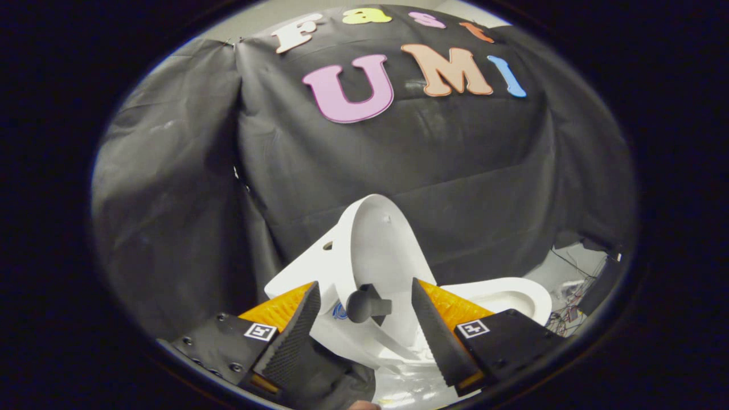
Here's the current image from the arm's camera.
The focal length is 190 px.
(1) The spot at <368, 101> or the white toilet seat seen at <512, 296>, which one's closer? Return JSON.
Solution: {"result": "white toilet seat seen at <512, 296>"}
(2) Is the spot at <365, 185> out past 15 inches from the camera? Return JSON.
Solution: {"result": true}
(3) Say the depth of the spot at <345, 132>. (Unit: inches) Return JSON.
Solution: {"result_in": 22.8}
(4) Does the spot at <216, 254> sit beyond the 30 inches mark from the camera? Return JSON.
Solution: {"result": false}
